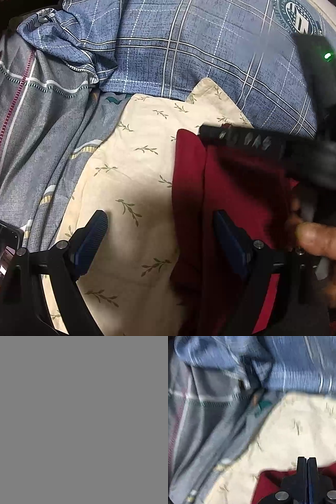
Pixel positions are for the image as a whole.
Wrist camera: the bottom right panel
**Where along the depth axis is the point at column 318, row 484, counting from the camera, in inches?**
3.4 inches

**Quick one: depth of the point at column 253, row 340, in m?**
0.253 metres

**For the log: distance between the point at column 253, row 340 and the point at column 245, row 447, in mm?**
166 millimetres

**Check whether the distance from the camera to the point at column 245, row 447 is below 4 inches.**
no

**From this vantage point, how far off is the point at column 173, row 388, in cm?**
29.8 centimetres

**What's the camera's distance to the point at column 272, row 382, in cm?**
29.8 centimetres

